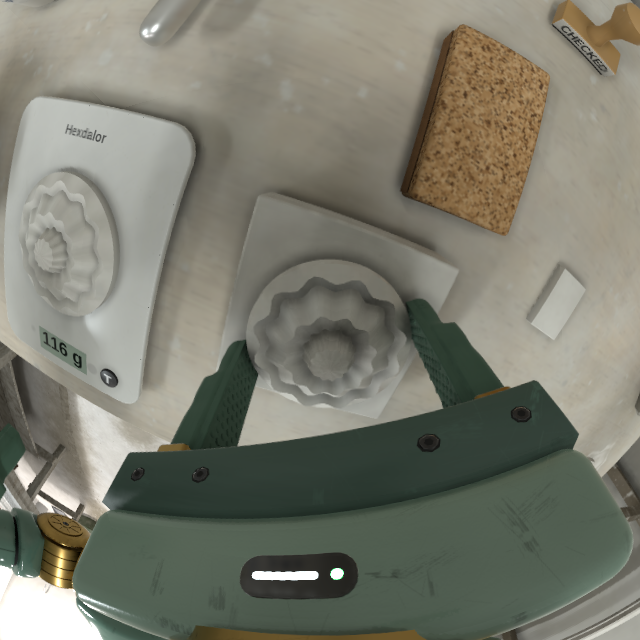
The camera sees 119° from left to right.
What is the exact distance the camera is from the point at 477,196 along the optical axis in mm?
137

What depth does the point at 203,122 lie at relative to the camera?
0.147 metres

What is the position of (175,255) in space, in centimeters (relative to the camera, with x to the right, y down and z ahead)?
(-9.5, -4.2, 18.4)

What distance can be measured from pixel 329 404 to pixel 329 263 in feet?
0.241

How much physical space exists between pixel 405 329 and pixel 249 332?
0.239 ft

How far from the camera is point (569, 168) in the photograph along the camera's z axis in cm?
14.8

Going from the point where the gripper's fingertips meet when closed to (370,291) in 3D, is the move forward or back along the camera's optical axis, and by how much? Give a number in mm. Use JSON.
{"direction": "back", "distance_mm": 23}

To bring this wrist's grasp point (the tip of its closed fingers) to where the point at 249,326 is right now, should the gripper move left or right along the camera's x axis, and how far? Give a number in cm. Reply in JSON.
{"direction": "left", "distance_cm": 3.7}

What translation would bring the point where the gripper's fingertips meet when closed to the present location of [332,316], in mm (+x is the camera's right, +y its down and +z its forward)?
(1, -10, -25)

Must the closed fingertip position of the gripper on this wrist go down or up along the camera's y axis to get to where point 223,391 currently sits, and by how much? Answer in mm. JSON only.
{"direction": "down", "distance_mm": 19}

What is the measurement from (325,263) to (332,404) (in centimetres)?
7.4

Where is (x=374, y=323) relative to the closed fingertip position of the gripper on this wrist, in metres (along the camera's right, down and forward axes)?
(0.019, -0.007, -0.021)

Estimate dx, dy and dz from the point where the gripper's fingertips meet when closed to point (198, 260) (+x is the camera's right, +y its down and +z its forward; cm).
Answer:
(-8.3, -4.7, 3.3)

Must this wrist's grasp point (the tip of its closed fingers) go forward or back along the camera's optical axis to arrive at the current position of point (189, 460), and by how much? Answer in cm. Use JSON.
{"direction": "back", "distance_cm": 8.7}

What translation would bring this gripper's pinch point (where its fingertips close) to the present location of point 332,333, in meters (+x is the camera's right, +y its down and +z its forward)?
(0.001, -0.003, -0.018)

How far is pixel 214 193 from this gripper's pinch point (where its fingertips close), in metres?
0.109

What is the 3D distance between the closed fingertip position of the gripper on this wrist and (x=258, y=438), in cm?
15.1

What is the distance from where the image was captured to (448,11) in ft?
0.357

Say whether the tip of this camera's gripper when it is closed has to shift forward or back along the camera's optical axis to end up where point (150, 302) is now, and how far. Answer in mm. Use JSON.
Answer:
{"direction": "forward", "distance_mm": 27}

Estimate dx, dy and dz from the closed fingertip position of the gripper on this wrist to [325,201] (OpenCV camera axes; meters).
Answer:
(-0.001, -0.077, 0.017)
